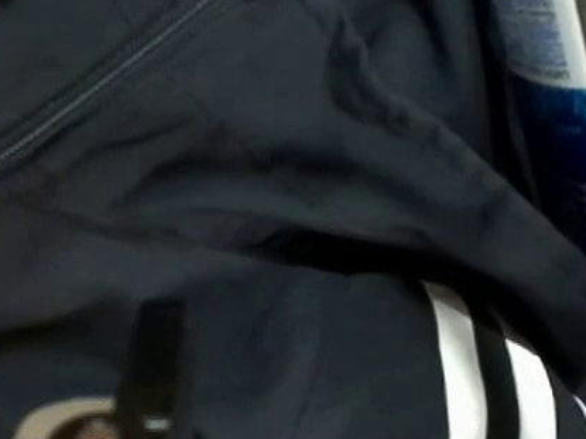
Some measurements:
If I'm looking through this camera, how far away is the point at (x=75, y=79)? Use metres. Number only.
0.231

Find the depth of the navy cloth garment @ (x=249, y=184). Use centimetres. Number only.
24.5

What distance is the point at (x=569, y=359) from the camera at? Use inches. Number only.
10.1

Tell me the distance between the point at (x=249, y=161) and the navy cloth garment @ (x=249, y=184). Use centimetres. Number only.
0.6

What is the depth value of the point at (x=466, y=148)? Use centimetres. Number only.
24.1

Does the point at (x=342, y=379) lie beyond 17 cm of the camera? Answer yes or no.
Yes.

